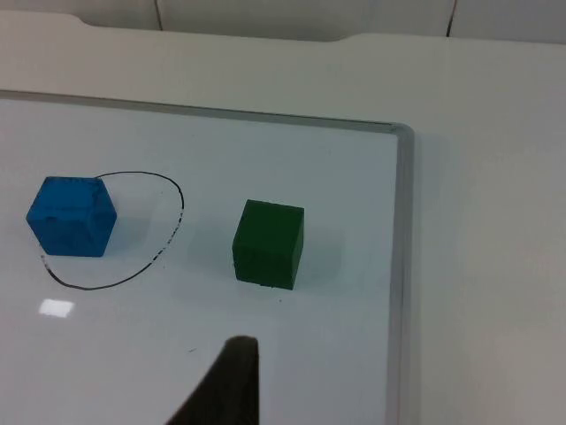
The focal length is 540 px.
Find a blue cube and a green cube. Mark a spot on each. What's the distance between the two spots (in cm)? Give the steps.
Blue cube: pixel (73, 215), depth: about 43.0 cm
Green cube: pixel (270, 243), depth: about 40.5 cm
Offset across the image: about 15.7 cm
Depth offset = 43.0 - 40.5 = 2.5 cm
Distance = sqrt(offset across the image^2 + depth offset^2) = sqrt(15.7^2 + 2.5^2) = 15.9 cm
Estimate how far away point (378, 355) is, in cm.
39.6
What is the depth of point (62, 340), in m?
0.414
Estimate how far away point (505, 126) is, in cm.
57.0
